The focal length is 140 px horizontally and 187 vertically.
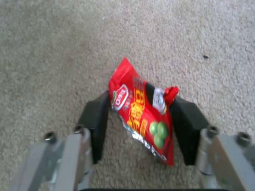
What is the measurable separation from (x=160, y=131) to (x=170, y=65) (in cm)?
6.7

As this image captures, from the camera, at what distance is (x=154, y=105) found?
0.363 feet

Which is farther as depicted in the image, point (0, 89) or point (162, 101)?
point (0, 89)

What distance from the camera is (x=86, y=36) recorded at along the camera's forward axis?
6.39 inches

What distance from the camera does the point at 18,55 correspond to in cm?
15.2

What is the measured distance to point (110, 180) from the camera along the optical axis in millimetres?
110

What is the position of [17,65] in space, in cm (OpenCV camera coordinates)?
(-12.2, -2.5, 14.8)

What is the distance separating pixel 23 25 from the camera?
0.553 feet

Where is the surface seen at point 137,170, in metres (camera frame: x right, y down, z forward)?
(0.008, 0.047, 0.113)

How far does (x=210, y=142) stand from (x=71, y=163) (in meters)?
0.075

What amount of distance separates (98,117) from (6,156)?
9.3 centimetres

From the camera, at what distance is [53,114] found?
0.129 m

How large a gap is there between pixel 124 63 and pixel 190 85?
0.233 feet

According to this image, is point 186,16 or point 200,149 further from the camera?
point 186,16

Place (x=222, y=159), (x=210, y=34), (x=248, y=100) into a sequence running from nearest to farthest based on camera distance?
(x=222, y=159), (x=248, y=100), (x=210, y=34)

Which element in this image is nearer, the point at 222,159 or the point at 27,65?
the point at 222,159

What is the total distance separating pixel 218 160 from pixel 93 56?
13.2 cm

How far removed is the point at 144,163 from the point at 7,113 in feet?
0.442

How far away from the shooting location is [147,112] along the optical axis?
0.112m

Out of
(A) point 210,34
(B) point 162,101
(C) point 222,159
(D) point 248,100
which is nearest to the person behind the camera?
(C) point 222,159

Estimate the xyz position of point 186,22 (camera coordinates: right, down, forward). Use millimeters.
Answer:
(75, -70, 172)

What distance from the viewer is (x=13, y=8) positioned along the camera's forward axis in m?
0.179

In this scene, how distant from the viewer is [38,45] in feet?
0.517
